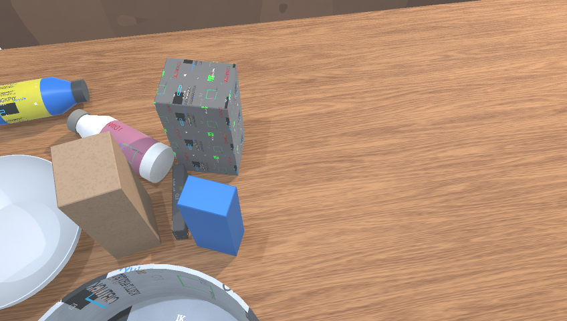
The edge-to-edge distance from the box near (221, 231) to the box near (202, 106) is 64 millimetres.
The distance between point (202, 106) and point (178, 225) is 145 millimetres.
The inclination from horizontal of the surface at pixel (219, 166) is 90 deg.
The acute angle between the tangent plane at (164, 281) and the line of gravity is 4 deg.
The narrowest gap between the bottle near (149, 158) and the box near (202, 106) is 7 millimetres.
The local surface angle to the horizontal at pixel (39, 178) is 42 deg.
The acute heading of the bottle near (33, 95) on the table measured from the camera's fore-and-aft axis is 74 deg.
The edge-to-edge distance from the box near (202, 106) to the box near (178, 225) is 5 millimetres.
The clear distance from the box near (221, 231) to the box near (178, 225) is 13 millimetres.
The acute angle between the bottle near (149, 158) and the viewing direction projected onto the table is 64 deg.
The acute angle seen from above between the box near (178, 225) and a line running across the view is 84 deg.
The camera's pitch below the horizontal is 62 deg.
